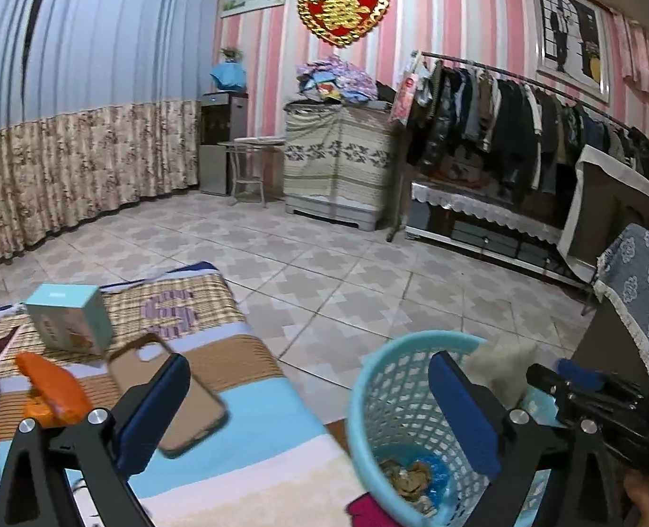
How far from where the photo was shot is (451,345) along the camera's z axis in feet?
1.064

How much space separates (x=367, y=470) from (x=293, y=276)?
1.265 meters

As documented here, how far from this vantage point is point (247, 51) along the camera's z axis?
227.0cm

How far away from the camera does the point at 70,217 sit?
1.661m

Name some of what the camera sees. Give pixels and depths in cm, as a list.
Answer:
- clothes rack (521,106): 129.9 cm
- patterned bed cover (237,446): 19.6 cm
- phone case (193,416): 21.0 cm
- light blue plastic basket (398,399): 34.6 cm
- teal box (71,319): 22.4 cm

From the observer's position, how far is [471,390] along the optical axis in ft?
0.257

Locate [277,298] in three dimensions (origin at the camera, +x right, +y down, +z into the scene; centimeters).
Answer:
(-20.1, 15.1, 123.6)

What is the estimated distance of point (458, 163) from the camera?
199.3 centimetres

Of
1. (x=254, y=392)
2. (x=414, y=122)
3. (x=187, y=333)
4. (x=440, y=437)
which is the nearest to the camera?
(x=254, y=392)

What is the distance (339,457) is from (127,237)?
201.8 centimetres

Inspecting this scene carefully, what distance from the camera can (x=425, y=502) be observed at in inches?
11.33

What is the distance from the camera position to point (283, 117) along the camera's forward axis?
2.453m

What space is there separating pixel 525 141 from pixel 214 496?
197.4 centimetres

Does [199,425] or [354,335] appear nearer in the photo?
[199,425]

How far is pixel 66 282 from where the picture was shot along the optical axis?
1110 mm

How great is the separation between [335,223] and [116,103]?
2128mm

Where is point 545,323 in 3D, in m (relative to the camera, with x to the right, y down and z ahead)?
(1.204, 0.310, 1.224)
